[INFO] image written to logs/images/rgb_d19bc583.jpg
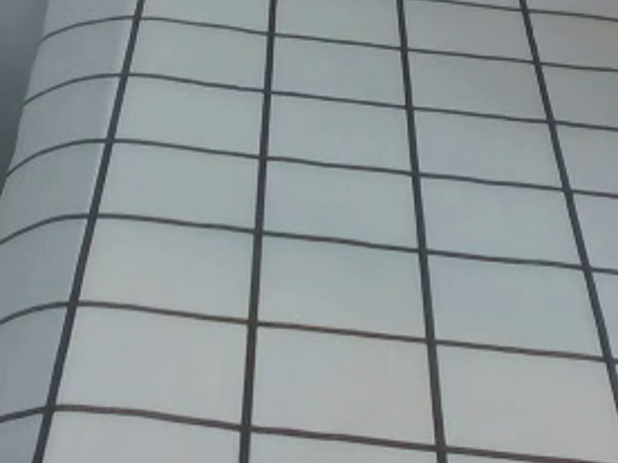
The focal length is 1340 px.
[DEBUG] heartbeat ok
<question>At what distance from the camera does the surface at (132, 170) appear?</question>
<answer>16.4 in</answer>
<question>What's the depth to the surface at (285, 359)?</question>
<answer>13.9 in</answer>
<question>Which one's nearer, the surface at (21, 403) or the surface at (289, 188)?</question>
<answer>The surface at (21, 403)</answer>
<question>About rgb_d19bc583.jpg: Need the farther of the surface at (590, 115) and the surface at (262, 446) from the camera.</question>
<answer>The surface at (590, 115)</answer>
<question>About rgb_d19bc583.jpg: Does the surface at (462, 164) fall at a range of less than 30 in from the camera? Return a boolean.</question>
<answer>True</answer>
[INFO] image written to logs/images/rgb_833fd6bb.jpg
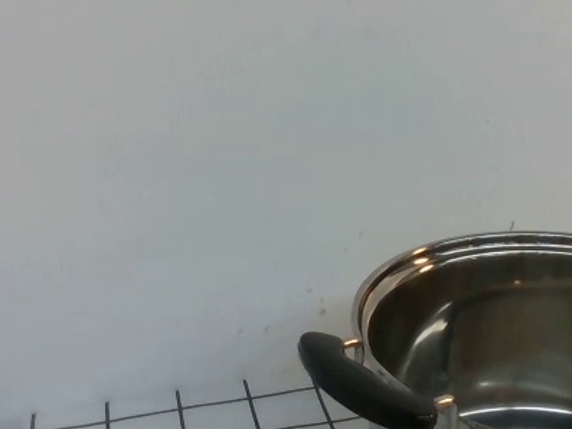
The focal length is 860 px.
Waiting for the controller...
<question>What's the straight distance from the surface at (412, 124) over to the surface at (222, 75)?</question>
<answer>5.4 in</answer>
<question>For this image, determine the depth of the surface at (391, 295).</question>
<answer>18.9 in</answer>
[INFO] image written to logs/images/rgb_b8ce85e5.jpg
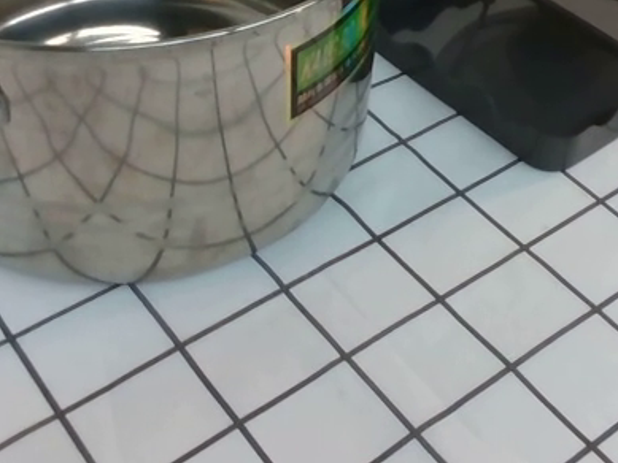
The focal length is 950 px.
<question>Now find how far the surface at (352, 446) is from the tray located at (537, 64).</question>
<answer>8.9 in</answer>
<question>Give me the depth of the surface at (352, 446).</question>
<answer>13.2 in</answer>
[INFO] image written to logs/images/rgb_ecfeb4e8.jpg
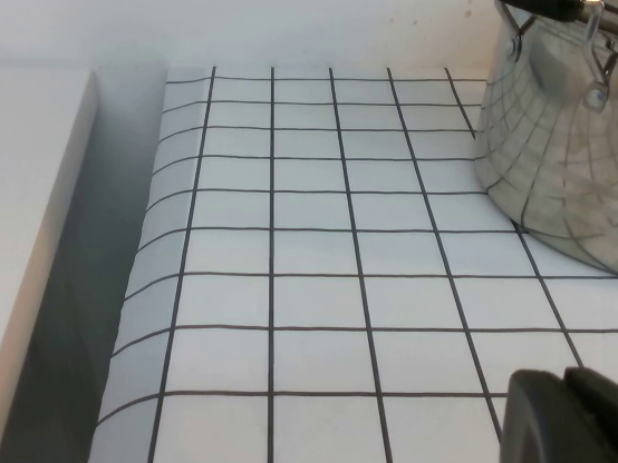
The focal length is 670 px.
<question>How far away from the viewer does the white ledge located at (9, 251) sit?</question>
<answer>15.0 in</answer>
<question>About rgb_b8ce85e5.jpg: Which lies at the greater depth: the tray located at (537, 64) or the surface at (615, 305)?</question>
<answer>The tray located at (537, 64)</answer>
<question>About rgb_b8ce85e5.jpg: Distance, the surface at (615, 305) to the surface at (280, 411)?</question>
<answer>5.4 in</answer>
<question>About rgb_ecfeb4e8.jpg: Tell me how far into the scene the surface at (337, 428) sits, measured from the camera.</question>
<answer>11.2 in</answer>
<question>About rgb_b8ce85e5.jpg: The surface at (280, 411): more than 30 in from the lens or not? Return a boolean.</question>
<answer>False</answer>
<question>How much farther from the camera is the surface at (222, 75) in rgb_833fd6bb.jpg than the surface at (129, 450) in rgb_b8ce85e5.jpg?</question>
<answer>8.3 in</answer>
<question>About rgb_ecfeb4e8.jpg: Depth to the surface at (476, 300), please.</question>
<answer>13.6 in</answer>
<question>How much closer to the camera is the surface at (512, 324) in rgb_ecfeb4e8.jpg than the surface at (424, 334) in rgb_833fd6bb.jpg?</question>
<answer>7.2 in</answer>
